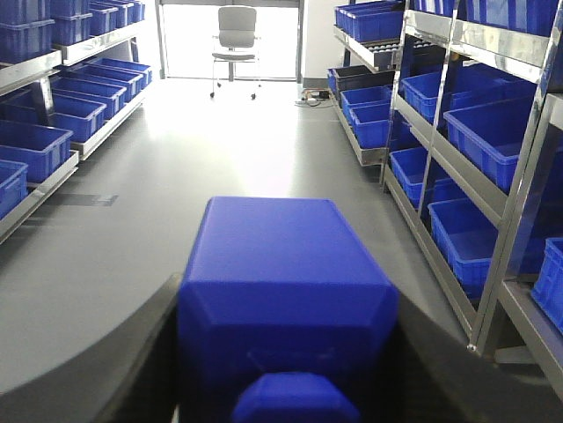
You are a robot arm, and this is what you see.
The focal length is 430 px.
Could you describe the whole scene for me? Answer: A smooth grey floor runs between metal shelves filled with blue plastic bins, with a pale office chair at the far end in front of a bright window or doorway. Close to the camera, a blue block-like object sits in front of dark, blurry gripper parts.
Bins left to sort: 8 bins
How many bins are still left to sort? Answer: There are 8 bins left to sort.
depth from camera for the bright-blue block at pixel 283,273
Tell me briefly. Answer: Close to 0.3 feet.
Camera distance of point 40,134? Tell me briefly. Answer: I'd say 7.4 feet.
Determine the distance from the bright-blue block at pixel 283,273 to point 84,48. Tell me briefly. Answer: The distance is about 9.4 feet.
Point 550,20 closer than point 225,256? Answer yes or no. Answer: no
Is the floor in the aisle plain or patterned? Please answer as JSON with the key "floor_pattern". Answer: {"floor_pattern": "plain"}
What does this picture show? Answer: It shows a blue block-like object close to the camera, in an aisle lined with metal shelves of blue bins.
